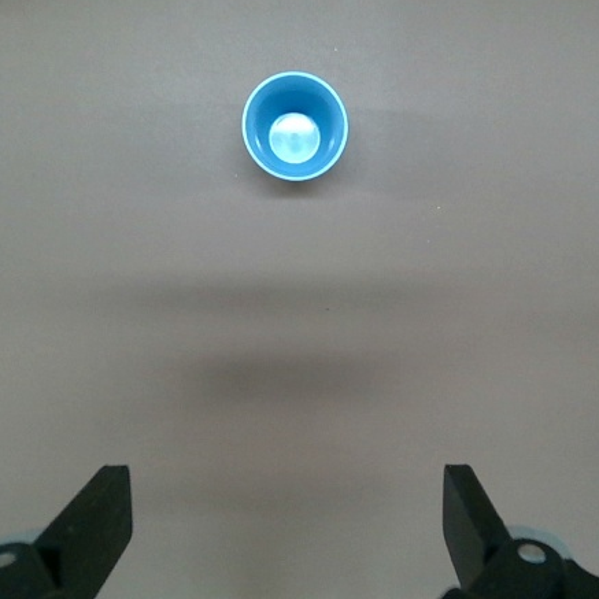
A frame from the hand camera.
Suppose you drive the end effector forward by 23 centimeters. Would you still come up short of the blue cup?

Yep.

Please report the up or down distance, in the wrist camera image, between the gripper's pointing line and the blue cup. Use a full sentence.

The up/down offset of the blue cup from the tool axis, in the gripper's own frame, is 17.9 centimeters up.

